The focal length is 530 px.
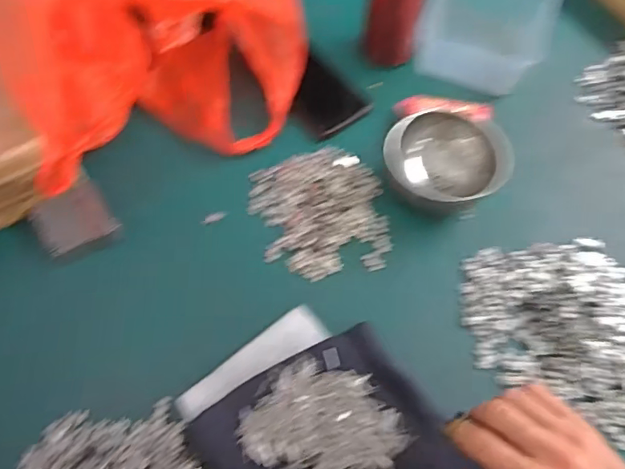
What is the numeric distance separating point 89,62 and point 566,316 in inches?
20.87

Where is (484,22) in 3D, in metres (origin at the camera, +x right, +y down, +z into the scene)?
(0.198, -0.249, 0.626)

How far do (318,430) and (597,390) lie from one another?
24.4 cm

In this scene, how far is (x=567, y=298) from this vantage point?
1.683 feet

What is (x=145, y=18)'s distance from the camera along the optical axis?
0.537 metres

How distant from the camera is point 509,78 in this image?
62.8 cm

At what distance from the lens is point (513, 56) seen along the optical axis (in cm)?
62.7

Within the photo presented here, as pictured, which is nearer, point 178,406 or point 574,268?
point 178,406

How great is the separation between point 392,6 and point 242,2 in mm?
166

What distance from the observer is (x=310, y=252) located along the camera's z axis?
53.1cm

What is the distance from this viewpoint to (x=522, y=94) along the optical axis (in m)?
0.624

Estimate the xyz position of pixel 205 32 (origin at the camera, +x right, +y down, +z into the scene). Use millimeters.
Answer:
(-126, -238, 609)

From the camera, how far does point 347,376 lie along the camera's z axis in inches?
18.42

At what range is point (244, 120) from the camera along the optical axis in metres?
0.578

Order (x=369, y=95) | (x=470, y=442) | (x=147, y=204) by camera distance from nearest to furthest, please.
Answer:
(x=470, y=442) → (x=147, y=204) → (x=369, y=95)

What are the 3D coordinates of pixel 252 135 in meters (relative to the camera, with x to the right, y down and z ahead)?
(-0.068, -0.111, 0.581)

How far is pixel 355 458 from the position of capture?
17.40 inches

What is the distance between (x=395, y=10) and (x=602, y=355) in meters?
0.402

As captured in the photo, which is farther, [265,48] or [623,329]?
[265,48]

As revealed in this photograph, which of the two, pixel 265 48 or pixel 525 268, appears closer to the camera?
pixel 525 268

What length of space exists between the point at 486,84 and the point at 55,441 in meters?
0.577

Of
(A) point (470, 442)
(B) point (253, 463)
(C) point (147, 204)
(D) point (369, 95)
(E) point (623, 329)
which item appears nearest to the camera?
(A) point (470, 442)

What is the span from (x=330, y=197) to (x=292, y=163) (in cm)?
5.7
